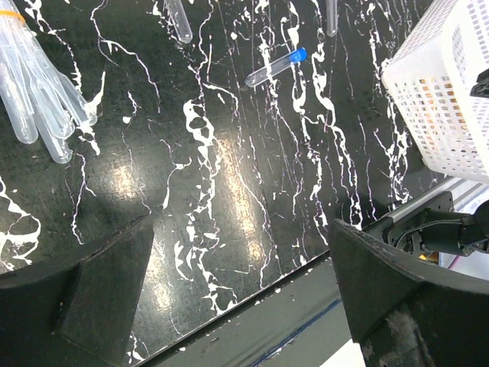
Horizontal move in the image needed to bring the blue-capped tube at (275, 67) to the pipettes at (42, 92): left.
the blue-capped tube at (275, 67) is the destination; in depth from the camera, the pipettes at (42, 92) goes farther
